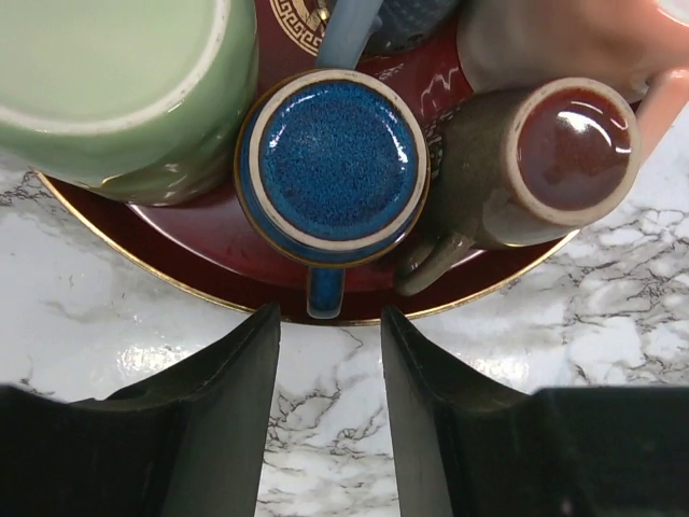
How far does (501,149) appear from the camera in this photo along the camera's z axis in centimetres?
11.8

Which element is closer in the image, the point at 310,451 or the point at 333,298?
the point at 333,298

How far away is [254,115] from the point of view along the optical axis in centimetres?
11.8

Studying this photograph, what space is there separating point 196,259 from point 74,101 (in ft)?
0.329

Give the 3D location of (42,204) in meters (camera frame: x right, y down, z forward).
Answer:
(-0.137, -0.027, 0.187)

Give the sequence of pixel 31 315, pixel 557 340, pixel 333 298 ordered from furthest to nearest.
pixel 557 340 > pixel 31 315 > pixel 333 298

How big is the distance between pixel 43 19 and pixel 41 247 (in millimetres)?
129

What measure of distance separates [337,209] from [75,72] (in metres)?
0.069

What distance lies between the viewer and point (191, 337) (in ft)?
0.657

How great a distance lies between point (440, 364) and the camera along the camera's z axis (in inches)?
3.61

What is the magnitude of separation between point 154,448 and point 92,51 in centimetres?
8.9

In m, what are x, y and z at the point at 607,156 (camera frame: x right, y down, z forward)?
(0.075, -0.031, 0.120)

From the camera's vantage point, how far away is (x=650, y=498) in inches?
1.15

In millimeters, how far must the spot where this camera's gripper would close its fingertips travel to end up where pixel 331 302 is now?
13

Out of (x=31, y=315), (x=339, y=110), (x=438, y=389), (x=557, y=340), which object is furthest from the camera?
(x=557, y=340)

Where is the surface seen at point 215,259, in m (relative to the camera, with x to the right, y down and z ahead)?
(-0.060, -0.002, 0.193)

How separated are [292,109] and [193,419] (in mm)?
82

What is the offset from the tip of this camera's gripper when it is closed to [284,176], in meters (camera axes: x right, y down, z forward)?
(-0.011, -0.043, -0.033)

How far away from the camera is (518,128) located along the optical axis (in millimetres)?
116

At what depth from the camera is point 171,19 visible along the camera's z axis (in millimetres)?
98

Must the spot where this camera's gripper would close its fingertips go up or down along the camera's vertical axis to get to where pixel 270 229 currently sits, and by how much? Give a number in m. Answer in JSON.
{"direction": "up", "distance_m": 0.029}

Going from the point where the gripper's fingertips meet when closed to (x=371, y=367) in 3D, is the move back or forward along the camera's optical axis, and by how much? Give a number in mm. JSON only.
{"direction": "forward", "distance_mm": 63}

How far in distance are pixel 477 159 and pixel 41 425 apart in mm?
121

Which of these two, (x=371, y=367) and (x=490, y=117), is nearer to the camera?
(x=490, y=117)

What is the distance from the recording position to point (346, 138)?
0.117m

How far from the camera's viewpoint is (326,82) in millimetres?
114

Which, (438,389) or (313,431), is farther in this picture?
(313,431)
